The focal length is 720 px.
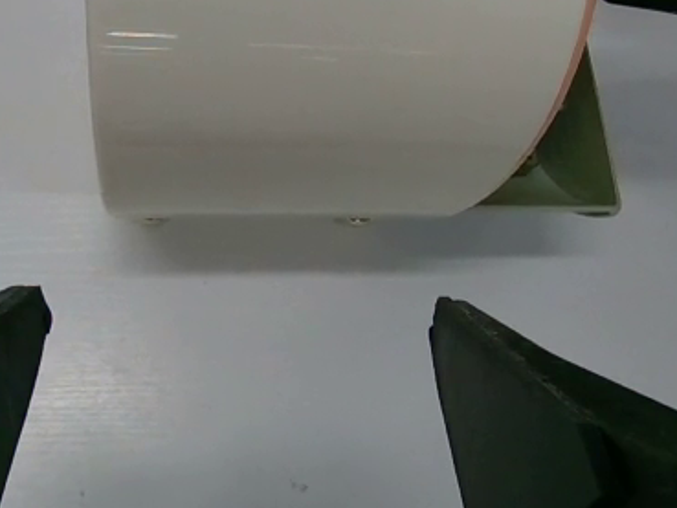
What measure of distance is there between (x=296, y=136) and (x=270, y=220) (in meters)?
0.18

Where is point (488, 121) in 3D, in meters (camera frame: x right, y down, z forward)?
(0.055, -0.049, 0.270)

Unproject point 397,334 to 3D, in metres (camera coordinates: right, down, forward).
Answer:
(0.034, 0.049, 0.445)

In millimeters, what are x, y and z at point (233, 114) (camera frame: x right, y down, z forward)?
(-37, -49, 248)

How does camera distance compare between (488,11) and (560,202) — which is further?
(560,202)

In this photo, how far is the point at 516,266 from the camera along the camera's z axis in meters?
0.48

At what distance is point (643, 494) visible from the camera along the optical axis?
0.08 m

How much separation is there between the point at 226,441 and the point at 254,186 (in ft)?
0.57

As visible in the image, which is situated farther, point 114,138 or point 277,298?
point 277,298

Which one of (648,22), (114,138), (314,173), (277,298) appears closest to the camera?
(114,138)

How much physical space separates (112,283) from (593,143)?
0.28 m

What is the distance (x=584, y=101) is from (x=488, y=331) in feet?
1.10

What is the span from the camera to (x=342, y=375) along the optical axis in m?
0.43

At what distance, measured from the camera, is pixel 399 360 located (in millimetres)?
441

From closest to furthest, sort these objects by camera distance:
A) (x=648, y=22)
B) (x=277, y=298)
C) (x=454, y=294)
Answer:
(x=277, y=298), (x=454, y=294), (x=648, y=22)

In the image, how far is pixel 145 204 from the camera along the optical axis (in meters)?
0.30

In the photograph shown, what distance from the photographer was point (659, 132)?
0.54m

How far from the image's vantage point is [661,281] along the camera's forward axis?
509 millimetres

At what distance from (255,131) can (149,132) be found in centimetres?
3.8

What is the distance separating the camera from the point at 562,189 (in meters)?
0.43

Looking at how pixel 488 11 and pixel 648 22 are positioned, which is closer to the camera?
pixel 488 11

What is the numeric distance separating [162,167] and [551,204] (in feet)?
0.70

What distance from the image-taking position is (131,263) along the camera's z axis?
40.9cm
